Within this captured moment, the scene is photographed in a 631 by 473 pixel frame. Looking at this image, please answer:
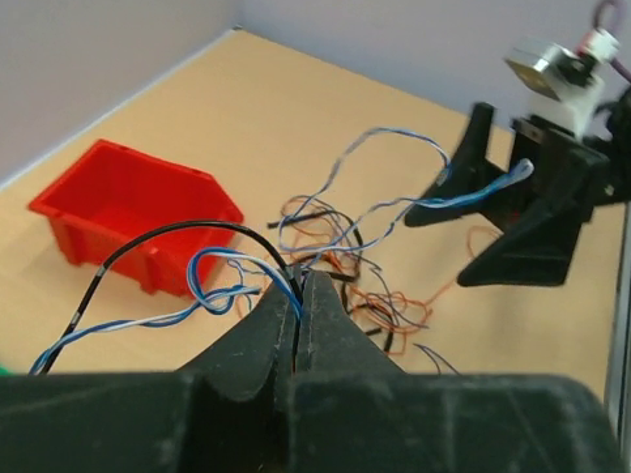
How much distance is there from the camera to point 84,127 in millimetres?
697

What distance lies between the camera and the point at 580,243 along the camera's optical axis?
2.166 ft

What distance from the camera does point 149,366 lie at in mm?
487

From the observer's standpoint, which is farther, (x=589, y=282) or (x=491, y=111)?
(x=589, y=282)

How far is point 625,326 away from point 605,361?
6.0 centimetres

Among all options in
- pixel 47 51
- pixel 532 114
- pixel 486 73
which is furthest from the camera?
pixel 486 73

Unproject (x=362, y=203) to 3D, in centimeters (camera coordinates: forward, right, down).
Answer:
(66.2, 6.1, -4.3)

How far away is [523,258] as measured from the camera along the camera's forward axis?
0.363 m

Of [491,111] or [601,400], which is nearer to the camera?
[491,111]

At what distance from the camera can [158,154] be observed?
2.229 ft

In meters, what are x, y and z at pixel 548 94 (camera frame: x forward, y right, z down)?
(0.365, 0.170, -0.103)

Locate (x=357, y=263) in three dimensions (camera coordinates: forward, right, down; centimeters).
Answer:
(59.5, 4.9, 3.1)

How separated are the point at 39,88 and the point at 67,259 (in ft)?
0.716

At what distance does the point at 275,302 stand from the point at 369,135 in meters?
0.672

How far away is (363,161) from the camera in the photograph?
719mm

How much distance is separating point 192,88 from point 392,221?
38.4cm

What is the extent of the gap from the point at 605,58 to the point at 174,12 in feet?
2.056

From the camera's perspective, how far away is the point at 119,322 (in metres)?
0.510

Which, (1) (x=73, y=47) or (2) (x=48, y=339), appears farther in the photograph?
(1) (x=73, y=47)

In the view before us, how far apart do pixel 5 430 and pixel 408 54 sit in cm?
88.1

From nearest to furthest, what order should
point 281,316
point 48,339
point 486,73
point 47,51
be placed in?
point 281,316, point 48,339, point 47,51, point 486,73

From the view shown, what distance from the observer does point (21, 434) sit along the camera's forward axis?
32 millimetres

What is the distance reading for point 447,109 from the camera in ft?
2.726
